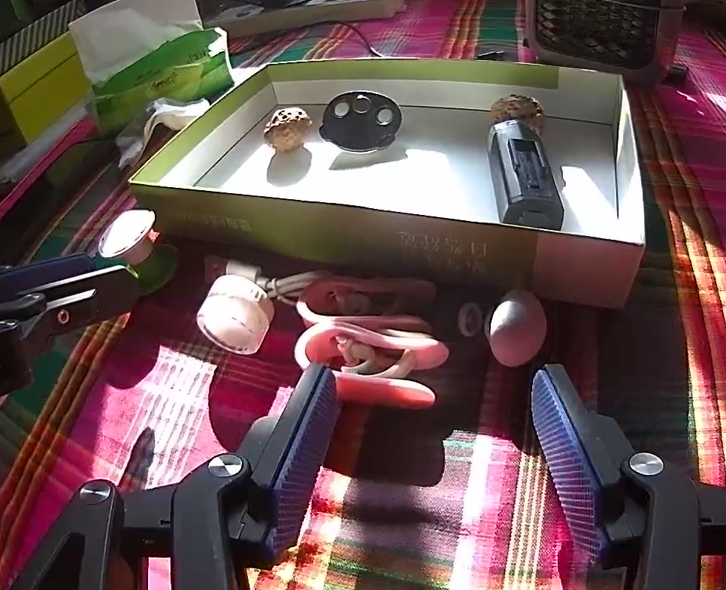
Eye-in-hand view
(1) How far off is the point at (355, 55) from whoever took this picture?
(A) 8.4 centimeters (B) 36.7 centimeters (C) 17.5 centimeters (D) 4.0 centimeters
Solution: (B) 36.7 centimeters
(2) what depth is the point at (331, 505) at
(A) 13.6 centimeters (B) 6.5 centimeters
Solution: (A) 13.6 centimeters
(3) How far is the point at (350, 100) from where the picture was taken?
(A) 64.1 centimeters (B) 25.5 centimeters (C) 16.1 centimeters (D) 40.4 centimeters
Solution: (B) 25.5 centimeters
(4) Along the viewing direction, how far away is the point at (123, 343)?
(A) 31.7 centimeters (B) 19.9 centimeters
Solution: (B) 19.9 centimeters
